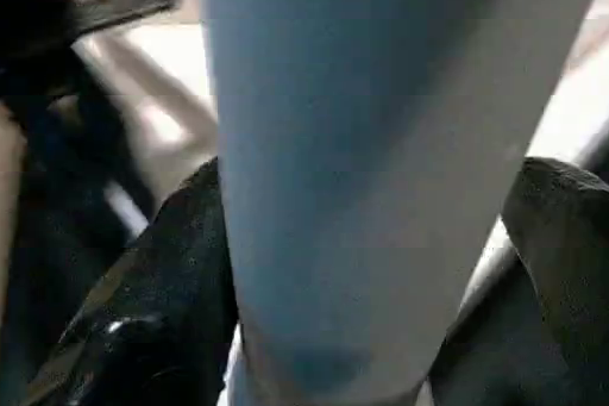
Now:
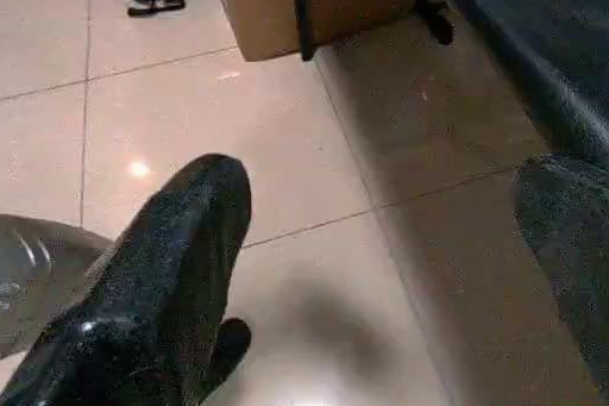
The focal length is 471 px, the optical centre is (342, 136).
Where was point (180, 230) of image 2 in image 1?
on the gripper
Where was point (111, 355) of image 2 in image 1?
on the gripper
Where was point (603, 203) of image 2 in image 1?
on the gripper
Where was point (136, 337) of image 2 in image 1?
on the gripper
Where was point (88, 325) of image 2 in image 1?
on the gripper
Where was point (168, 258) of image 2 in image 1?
on the gripper
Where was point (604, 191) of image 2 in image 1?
on the gripper
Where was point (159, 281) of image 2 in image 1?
on the gripper
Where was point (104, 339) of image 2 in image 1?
on the gripper
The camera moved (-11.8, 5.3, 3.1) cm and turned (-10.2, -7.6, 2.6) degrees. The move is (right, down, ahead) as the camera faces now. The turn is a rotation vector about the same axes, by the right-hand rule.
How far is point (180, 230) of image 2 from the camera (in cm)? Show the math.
Match in image 1: it moves with the camera, so can't triangulate
Depth by eye ≈ 7.1 cm
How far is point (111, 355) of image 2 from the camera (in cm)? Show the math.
Match in image 1: it moves with the camera, so can't triangulate
Depth by eye ≈ 5.5 cm
